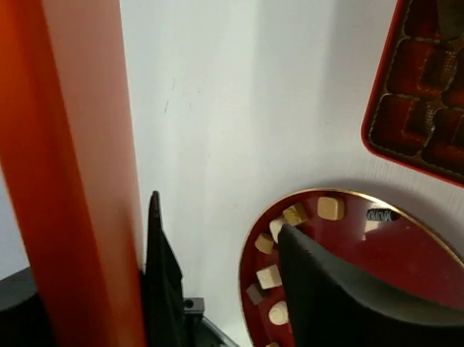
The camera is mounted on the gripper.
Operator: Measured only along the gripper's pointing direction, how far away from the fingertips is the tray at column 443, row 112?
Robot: 142 mm
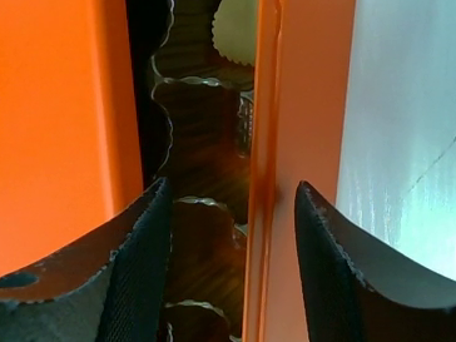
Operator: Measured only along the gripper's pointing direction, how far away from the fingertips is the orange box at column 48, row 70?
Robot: 32 mm
